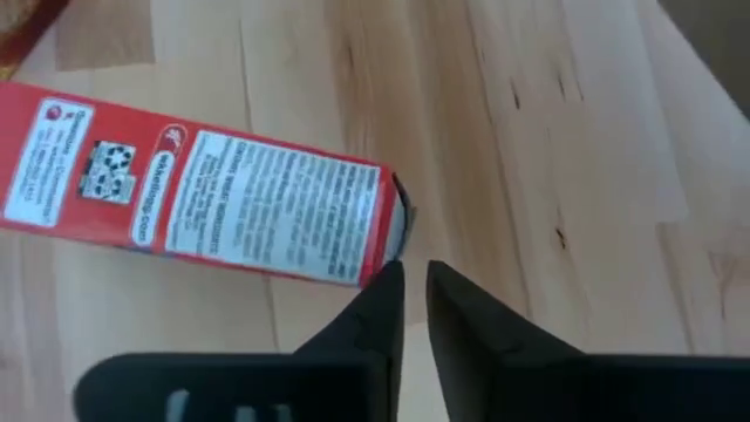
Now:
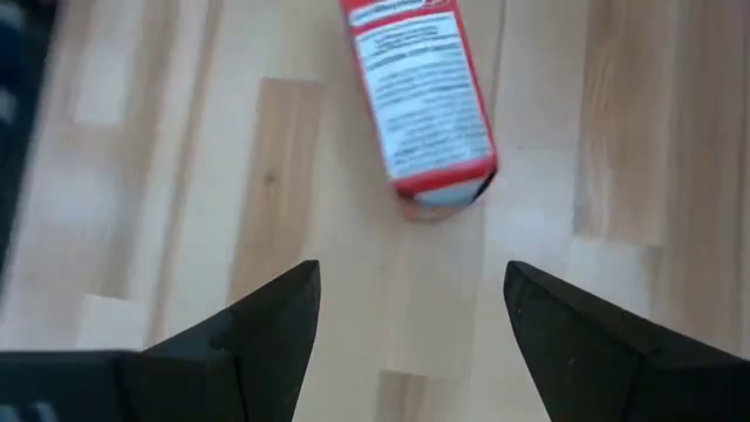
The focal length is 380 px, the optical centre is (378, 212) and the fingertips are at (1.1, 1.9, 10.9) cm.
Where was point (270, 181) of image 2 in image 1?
[0, 368]
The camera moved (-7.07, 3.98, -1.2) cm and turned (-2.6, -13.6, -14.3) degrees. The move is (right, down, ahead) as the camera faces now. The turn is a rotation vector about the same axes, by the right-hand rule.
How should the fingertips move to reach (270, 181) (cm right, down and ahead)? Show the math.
Match in image 1: (0, 368)
Lens distortion: small
Corrected for the turn = (0, 368) rotated by (2.6, 13.6, 14.3) degrees = (131, 253)
Disparity in x = 131 - 270 = -139 px
Pixels from centre = 131 - 378 = -247 px
Depth = (focal length × move right - pixels from centre × move ahead) / disparity = (380 × (-7.07) - (-247) × (-1.2)) / (-139) = (-2686.6 - 296.4) / (-139) = -2983 / (-139) = 21.5 cm
Right of the camera = (x - centre x) × depth / focal length = (270 - 378) × 21.5 / 380 = -6.1 cm
Down from the camera = (y - centre y) × depth / focal length = (181 - 212) × 21.5 / 380 = -1.8 cm
From the fingertips = (right, down, depth) - fingertips = (-6.1, -1.8, 21.5) - (1.1, 1.9, 10.9) = (-7.2, -3.7, 10.6) cm
Is that point where the fingertips would close? no
